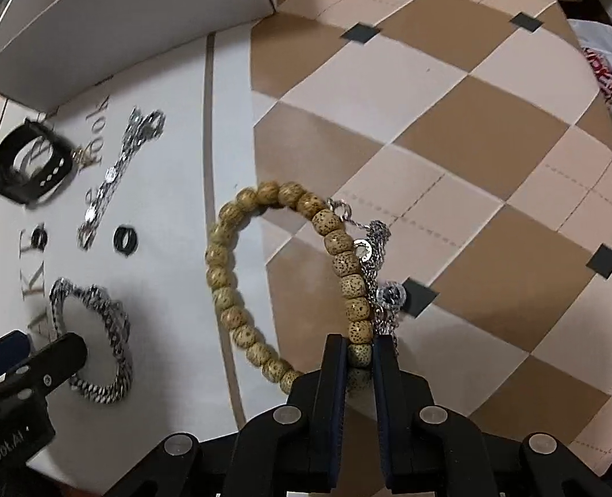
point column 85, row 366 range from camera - 6.2 inches.
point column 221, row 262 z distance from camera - 5.6 inches.
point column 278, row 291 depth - 5.4 inches.
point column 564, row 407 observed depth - 4.2 inches.
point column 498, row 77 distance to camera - 5.0 inches.
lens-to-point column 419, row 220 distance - 5.1 inches.
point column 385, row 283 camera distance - 5.1 inches.
